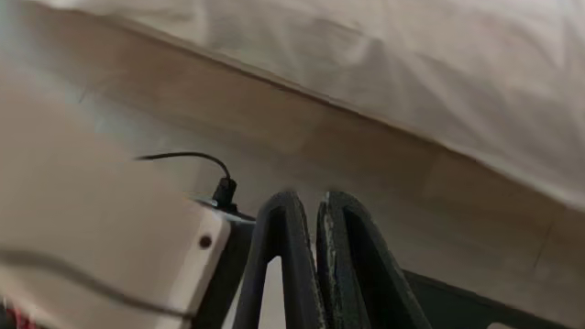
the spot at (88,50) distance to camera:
120.9cm
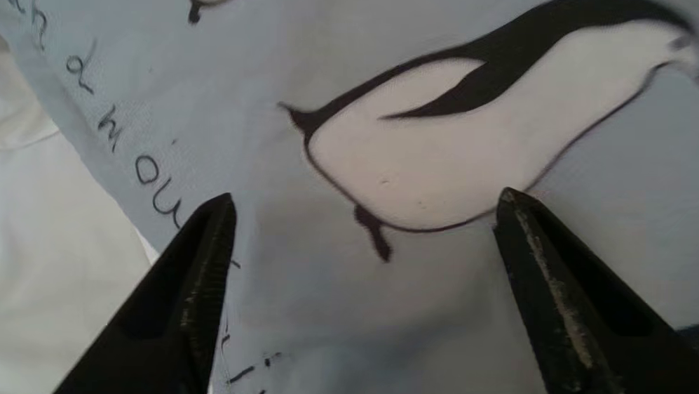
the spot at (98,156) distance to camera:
19.7cm
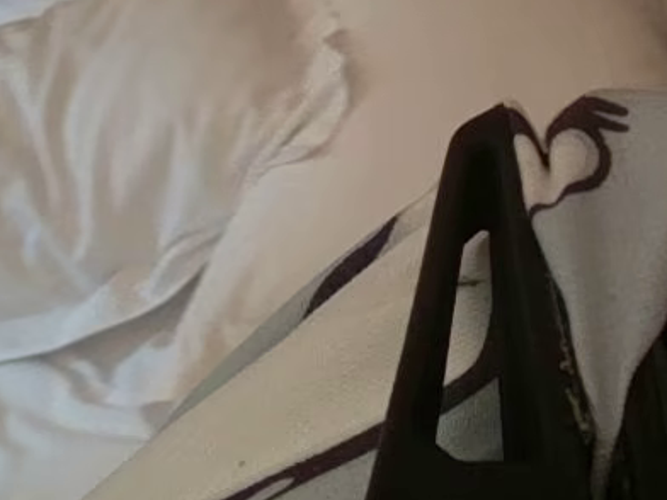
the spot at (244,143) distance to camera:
84.6cm
